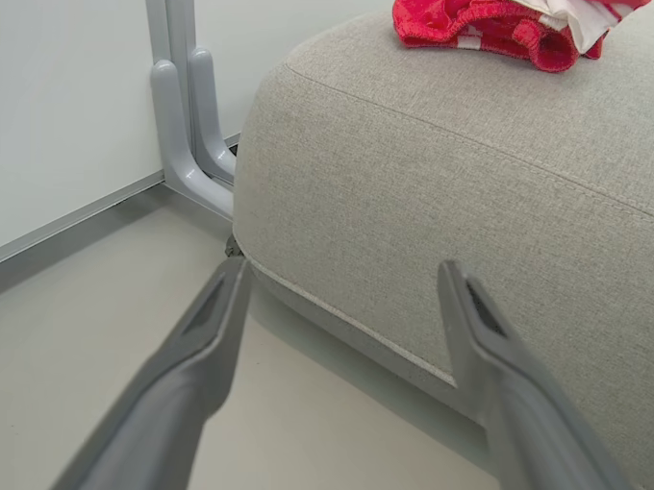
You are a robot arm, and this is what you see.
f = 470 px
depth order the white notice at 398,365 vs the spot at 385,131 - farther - White notice not visible.
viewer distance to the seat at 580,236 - 321mm.
